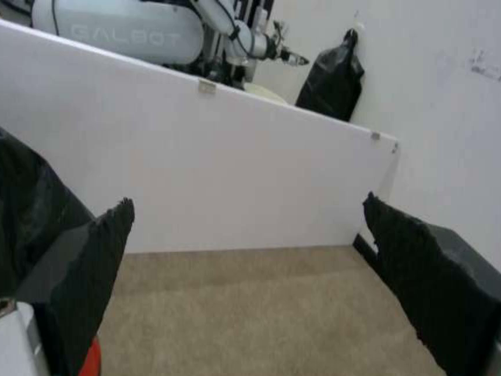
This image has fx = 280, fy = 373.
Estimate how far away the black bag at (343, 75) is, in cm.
137.7
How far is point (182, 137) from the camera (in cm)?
70.1
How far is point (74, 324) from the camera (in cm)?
7.9
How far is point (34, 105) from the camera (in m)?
0.54
